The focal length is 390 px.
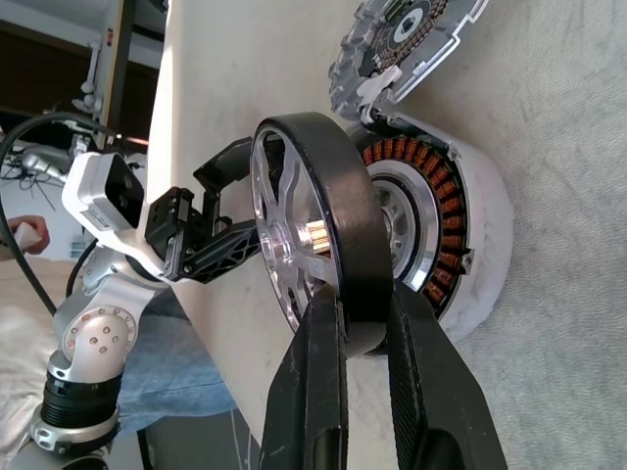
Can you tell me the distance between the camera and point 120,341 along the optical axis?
0.976 feet

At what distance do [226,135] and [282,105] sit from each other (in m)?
0.103

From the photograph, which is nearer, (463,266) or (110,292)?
(463,266)

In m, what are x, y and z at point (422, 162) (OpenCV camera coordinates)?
(0.041, -0.026, 0.138)

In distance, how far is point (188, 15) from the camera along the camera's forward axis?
513 millimetres

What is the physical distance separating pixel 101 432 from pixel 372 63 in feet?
1.105

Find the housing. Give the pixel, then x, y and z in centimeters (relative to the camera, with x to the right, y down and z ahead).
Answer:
(445,235), at (4.5, 0.1, 12.7)

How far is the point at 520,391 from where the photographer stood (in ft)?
0.415

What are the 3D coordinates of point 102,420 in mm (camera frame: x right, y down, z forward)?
(-167, 152, 308)

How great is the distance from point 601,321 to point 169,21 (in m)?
0.682

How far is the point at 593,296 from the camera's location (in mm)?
113

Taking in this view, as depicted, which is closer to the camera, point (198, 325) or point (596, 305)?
point (596, 305)

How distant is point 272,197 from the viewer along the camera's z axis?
0.478 ft

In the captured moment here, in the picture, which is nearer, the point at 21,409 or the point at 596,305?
the point at 596,305

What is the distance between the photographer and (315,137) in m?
0.095

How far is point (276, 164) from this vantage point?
0.460 feet

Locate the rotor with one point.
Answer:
(311, 230)

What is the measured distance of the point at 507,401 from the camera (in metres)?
0.130

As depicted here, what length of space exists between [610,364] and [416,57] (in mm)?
118
